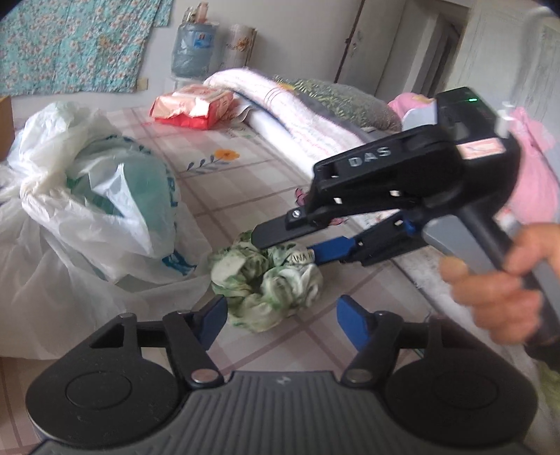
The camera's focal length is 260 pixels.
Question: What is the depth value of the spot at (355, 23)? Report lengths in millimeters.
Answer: 1660 millimeters.

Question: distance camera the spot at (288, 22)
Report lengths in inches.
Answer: 56.9 inches.

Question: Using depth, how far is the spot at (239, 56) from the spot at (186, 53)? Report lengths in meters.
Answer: 0.386 meters.

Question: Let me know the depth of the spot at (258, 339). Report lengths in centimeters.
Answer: 16.4 centimeters.

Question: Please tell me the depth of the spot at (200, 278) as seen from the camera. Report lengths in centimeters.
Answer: 17.3 centimeters.

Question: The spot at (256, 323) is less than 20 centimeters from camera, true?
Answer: Yes.

